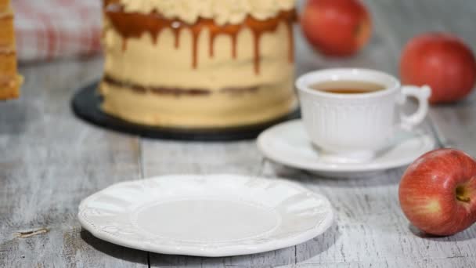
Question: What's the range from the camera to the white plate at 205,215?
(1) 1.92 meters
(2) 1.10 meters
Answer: 2

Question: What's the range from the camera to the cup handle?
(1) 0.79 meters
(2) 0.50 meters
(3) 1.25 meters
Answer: 3

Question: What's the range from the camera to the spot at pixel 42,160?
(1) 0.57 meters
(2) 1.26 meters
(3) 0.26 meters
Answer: 2

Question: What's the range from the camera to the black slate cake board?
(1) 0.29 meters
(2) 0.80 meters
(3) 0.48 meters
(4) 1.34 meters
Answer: 4

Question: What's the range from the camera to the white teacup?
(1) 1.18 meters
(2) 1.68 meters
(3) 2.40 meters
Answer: 1

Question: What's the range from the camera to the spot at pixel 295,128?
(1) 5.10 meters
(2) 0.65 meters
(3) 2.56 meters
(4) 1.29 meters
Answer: 4

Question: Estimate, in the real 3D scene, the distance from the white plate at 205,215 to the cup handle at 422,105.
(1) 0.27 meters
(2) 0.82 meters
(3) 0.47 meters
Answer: 1

